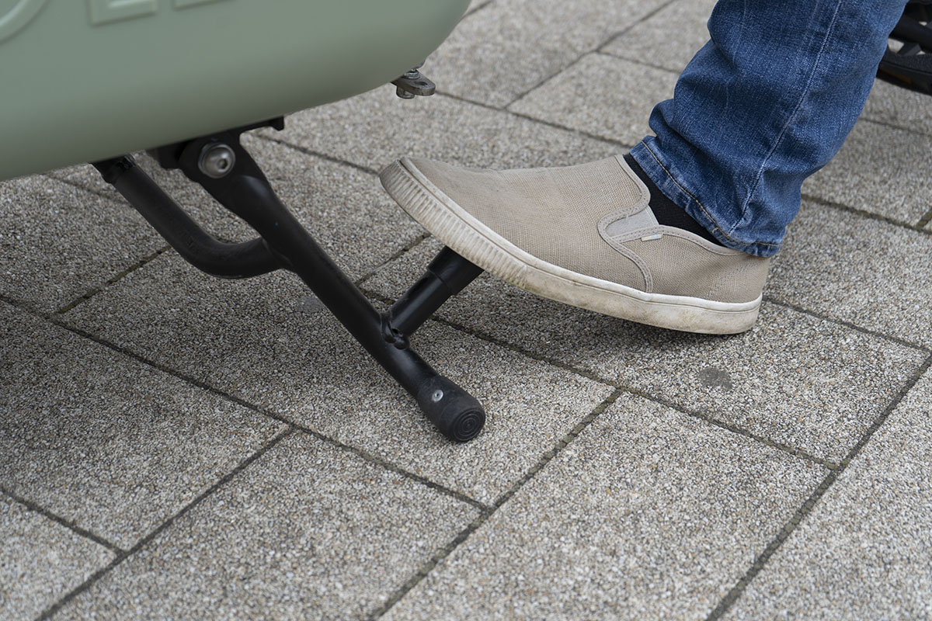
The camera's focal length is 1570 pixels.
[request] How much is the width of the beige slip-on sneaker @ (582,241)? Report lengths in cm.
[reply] About 10.8cm across.
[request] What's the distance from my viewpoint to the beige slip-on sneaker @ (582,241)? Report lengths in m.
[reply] Close to 1.114m.
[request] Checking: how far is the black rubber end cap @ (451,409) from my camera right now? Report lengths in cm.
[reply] 105.1cm from the camera.
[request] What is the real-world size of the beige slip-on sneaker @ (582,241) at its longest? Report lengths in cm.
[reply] Approximately 28.5cm.
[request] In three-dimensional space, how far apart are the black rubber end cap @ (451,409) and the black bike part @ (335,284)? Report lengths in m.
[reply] Estimated: 0.115m.
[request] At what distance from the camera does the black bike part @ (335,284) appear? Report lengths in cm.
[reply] Around 106.3cm.
